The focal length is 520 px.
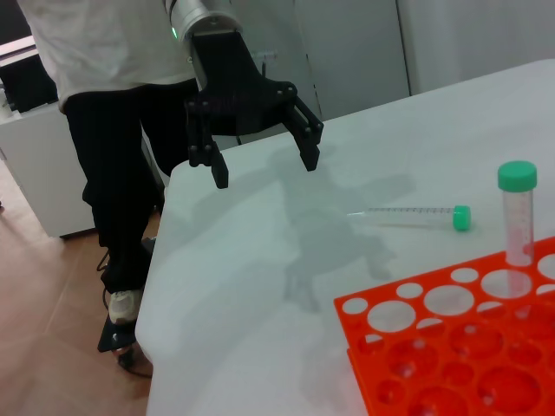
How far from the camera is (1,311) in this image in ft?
7.434

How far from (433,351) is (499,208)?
0.812ft

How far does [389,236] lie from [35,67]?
219.7 centimetres

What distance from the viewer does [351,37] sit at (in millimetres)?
2018

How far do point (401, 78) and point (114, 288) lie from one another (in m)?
1.328

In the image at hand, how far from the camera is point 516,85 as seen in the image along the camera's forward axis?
766 mm

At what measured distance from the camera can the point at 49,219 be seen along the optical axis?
8.573 feet

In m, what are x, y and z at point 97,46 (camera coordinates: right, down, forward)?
(-0.413, -0.363, 1.179)

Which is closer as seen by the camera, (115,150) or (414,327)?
(414,327)

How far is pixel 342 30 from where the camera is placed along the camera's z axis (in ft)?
6.596

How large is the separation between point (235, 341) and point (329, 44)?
1.795 meters

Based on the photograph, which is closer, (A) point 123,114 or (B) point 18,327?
(A) point 123,114

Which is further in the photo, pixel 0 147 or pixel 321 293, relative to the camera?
pixel 0 147

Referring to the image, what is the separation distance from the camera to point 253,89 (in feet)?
1.447

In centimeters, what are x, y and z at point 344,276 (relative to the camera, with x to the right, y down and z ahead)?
(5.5, 6.0, 46.9)

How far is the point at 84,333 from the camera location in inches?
79.17

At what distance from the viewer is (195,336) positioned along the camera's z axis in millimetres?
445

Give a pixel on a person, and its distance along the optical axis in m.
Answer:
[113,131], 1.317 m
